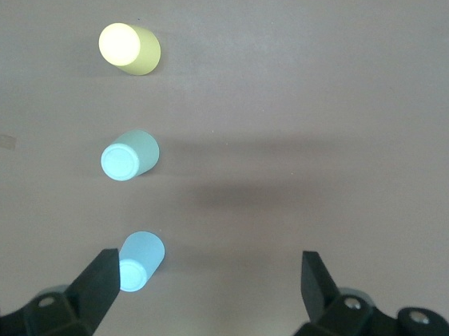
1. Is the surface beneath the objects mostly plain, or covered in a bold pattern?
Mostly plain
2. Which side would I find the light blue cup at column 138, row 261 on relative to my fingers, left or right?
left
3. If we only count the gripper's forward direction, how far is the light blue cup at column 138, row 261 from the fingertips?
30cm
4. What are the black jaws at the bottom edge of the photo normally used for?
Gripping objects
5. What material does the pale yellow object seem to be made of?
Plastic
